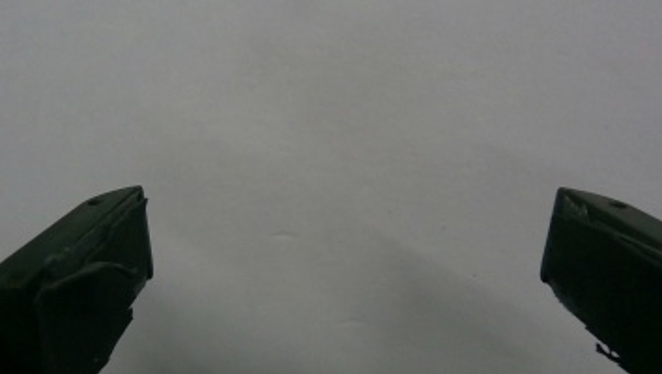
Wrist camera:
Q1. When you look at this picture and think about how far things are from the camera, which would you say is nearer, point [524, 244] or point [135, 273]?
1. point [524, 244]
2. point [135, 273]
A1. 2.

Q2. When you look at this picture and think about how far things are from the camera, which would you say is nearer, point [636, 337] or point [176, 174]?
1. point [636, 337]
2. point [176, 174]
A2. 1.

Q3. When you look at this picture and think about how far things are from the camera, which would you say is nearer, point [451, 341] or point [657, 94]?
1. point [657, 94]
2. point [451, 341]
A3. 2.

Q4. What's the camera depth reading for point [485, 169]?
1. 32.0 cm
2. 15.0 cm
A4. 2.

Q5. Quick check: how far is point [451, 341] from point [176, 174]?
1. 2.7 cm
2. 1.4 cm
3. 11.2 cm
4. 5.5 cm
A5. 3.

